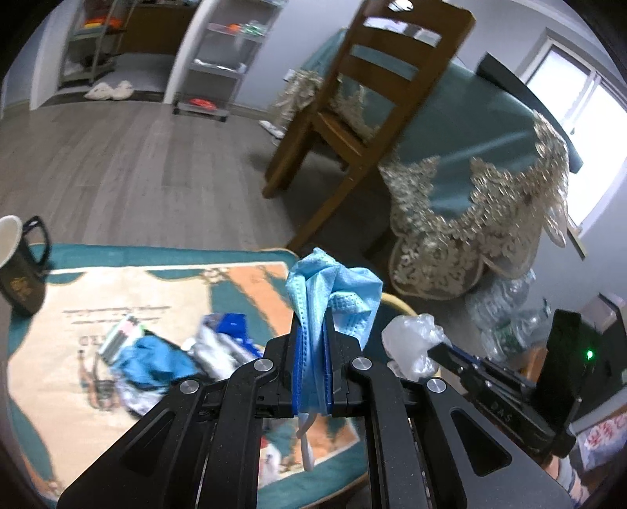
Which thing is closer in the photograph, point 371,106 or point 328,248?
point 371,106

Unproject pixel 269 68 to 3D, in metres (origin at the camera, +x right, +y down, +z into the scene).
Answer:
(-0.280, -1.205, 1.162)

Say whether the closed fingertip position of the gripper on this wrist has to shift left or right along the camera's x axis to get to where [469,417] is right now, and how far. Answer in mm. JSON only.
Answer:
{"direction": "right", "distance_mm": 44}

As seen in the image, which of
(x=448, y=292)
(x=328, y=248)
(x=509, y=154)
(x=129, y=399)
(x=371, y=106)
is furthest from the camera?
(x=328, y=248)

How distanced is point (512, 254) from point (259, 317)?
434 millimetres

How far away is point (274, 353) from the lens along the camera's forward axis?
87mm

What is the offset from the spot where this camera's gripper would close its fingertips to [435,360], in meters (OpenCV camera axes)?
(0.105, 0.053, 0.045)

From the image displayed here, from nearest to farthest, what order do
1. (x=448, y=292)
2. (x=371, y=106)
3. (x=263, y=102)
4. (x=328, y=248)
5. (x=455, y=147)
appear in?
1. (x=455, y=147)
2. (x=448, y=292)
3. (x=371, y=106)
4. (x=328, y=248)
5. (x=263, y=102)

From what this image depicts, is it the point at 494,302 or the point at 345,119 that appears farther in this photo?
the point at 494,302

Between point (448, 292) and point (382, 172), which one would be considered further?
point (382, 172)

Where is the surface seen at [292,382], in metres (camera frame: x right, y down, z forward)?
(-0.007, 0.041, 0.072)

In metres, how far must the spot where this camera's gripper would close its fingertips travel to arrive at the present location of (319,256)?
0.036

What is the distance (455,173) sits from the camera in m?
0.378

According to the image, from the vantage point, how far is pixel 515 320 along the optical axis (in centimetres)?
99.5

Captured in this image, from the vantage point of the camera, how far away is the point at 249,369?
7.4 centimetres

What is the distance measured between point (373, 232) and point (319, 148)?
81.1 cm

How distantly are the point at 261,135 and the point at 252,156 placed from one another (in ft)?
1.060

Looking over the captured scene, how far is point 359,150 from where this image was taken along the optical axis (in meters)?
0.573

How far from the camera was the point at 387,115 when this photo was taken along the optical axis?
482 millimetres

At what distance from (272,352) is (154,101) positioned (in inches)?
66.58

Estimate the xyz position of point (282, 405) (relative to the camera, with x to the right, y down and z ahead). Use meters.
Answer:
(-0.010, 0.045, 0.064)

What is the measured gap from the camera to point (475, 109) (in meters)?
0.313

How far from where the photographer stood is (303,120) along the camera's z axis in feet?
2.514

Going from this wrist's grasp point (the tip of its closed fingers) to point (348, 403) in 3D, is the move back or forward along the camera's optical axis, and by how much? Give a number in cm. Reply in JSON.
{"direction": "back", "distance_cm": 6.7}

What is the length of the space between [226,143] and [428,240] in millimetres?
1058

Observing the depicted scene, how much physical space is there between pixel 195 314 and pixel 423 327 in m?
0.282

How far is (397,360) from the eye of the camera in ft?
0.601
